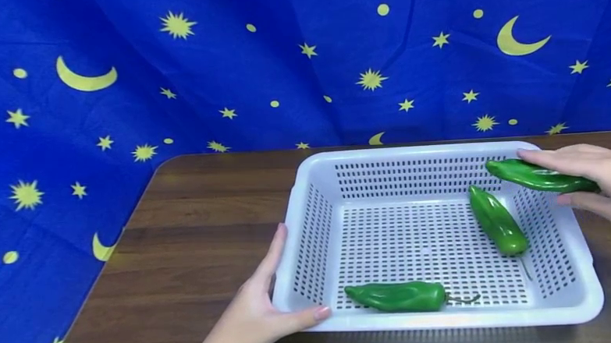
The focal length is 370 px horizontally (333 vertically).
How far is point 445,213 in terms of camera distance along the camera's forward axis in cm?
53.8

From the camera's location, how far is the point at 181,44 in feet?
1.766

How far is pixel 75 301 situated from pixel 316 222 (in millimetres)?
360

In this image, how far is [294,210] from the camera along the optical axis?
49.5 cm

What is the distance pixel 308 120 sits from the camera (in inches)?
25.43

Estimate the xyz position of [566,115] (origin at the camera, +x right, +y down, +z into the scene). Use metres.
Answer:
(0.432, -0.104, 0.541)

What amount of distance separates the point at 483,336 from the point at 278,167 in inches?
17.94

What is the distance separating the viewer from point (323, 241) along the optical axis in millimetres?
535

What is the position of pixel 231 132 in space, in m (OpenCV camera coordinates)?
(-0.127, -0.078, 0.695)

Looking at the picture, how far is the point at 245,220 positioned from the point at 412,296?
312mm

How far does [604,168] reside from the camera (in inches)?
11.45

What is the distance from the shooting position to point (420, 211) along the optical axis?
0.548 meters

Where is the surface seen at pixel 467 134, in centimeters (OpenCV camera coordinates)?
(29.1, -7.6, 62.7)

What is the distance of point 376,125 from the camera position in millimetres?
628

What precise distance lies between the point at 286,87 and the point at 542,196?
1.346 feet

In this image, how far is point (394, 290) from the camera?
1.491ft

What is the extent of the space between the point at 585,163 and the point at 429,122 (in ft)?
1.065

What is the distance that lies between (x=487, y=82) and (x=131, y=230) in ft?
2.089
